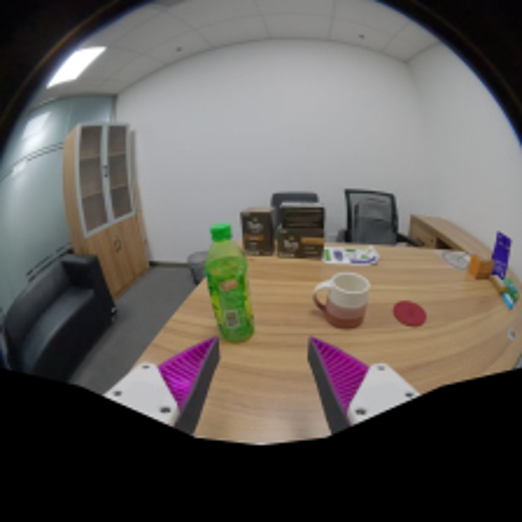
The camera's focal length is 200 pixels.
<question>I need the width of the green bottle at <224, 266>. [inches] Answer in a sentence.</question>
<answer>The green bottle at <224, 266> is approximately 2.1 inches in width.</answer>
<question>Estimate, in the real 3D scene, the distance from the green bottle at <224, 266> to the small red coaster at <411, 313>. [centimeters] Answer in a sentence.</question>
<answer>Going straight from the green bottle at <224, 266> to the small red coaster at <411, 313> covers 39.0 centimeters.</answer>
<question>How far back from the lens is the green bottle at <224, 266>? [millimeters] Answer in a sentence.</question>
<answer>The green bottle at <224, 266> is at a depth of 270 millimeters.</answer>
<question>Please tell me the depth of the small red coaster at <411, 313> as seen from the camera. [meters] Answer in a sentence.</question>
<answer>From the lens, the small red coaster at <411, 313> is about 0.336 meters away.</answer>
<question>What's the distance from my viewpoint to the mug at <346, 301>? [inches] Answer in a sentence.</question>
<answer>Along the camera's viewing axis, the mug at <346, 301> is 12.4 inches out.</answer>
